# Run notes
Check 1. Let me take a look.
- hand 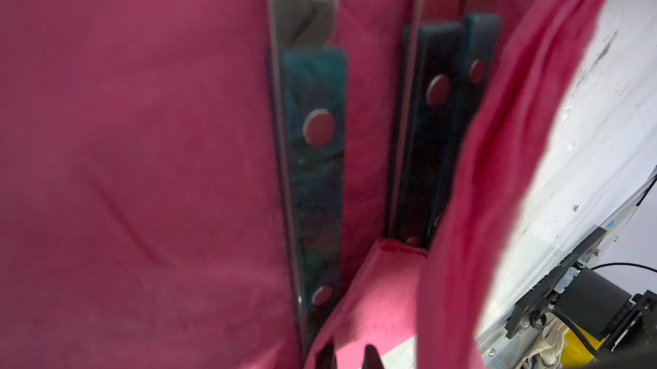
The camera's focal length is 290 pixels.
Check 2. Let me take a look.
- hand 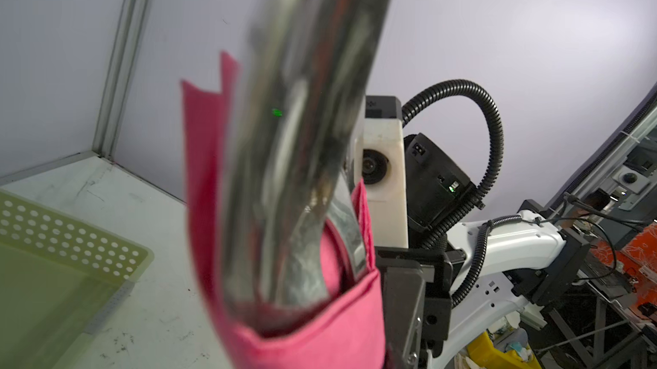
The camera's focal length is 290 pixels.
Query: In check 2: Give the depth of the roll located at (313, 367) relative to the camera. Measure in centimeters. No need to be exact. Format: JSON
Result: {"result_cm": 5}
